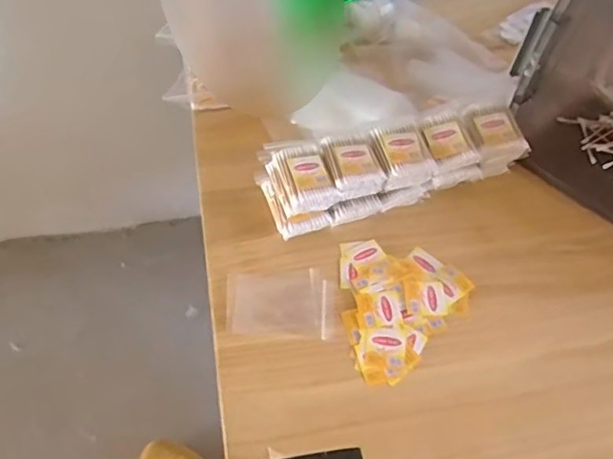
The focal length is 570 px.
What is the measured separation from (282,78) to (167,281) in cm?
60.3

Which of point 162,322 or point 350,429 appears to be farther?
point 162,322

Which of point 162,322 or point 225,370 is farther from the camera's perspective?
point 162,322

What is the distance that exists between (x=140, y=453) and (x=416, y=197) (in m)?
0.628

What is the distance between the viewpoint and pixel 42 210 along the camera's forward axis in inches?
67.82

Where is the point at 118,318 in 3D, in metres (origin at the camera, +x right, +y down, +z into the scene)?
(-0.367, 0.174, 1.121)

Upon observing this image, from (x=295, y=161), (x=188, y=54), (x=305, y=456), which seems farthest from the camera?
(x=188, y=54)

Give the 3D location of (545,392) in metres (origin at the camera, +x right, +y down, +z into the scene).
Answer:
(0.238, 0.162, 0.571)

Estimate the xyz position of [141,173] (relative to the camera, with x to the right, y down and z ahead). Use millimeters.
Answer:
(-513, -174, 1781)

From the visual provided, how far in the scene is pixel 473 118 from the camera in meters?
0.677

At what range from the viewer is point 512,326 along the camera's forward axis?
608 millimetres

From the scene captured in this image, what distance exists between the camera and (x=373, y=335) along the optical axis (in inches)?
22.81

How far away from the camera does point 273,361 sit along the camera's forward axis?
56.0 cm

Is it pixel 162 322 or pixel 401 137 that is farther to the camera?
pixel 162 322

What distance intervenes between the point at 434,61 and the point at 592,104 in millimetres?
221

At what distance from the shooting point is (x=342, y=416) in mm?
533

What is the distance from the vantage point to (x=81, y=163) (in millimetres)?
1742

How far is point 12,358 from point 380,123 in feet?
2.722

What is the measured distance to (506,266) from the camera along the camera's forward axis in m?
0.654

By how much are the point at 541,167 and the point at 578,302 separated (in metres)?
0.190

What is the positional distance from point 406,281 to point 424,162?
0.441ft

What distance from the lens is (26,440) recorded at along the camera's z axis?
99.1cm

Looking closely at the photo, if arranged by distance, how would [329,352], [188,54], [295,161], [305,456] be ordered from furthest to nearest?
[188,54], [295,161], [329,352], [305,456]
